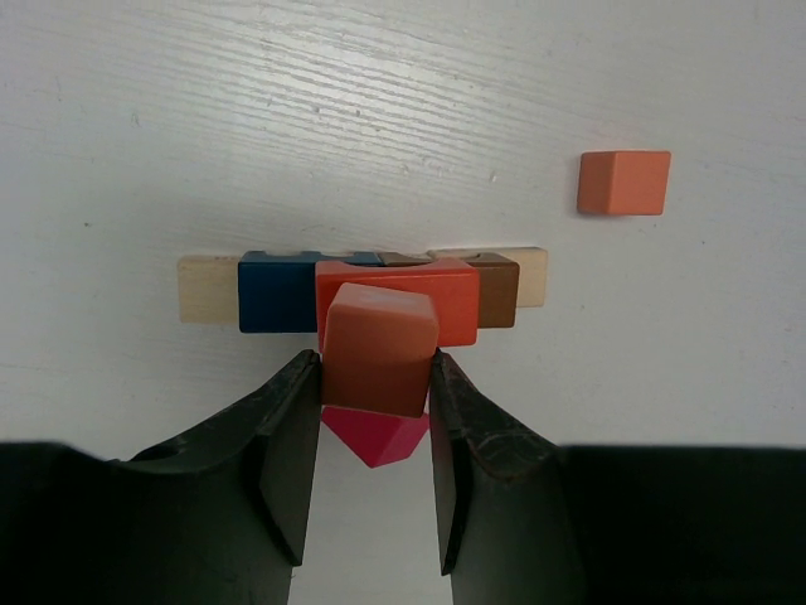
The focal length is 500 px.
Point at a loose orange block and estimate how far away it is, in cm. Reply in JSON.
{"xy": [624, 183], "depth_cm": 22.9}
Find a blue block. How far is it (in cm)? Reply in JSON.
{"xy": [278, 294], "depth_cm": 20.1}
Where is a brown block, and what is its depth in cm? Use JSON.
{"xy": [498, 290], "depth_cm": 21.6}
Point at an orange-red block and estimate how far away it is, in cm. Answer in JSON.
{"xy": [460, 304], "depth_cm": 18.4}
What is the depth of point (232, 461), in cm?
6.8
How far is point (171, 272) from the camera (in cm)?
23.6
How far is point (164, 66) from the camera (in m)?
0.212
